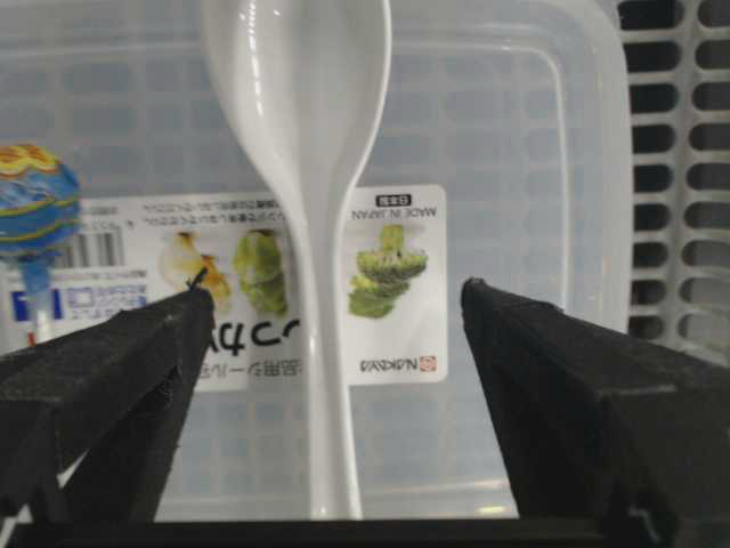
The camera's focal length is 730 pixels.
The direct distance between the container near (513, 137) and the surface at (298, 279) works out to 6.7 cm.
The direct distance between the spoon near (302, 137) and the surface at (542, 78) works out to 6.3 cm.
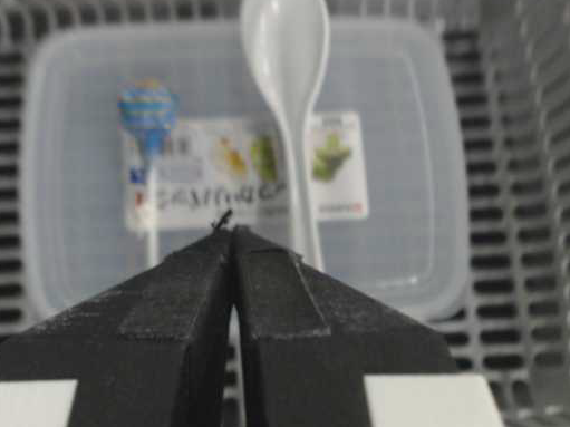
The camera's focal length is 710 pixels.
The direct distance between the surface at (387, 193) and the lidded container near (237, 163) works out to 7.5 cm.
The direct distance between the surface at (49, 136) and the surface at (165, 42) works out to 7.5 cm.
